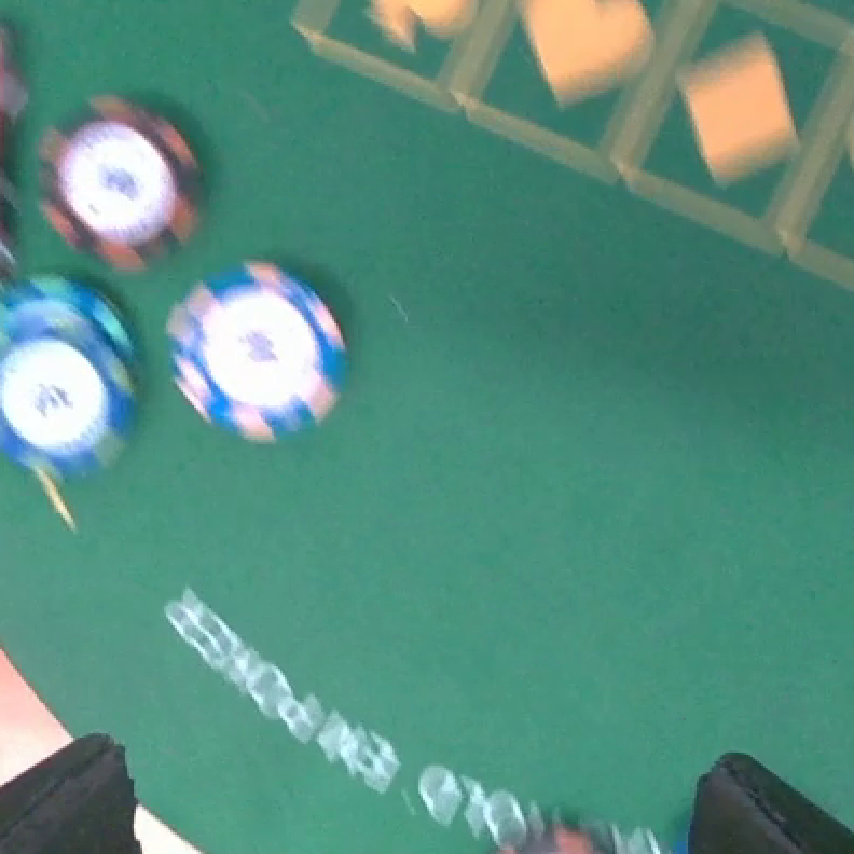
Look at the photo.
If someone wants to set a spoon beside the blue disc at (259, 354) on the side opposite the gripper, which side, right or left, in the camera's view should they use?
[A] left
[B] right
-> [A]
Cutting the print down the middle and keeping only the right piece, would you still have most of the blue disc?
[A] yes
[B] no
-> [B]
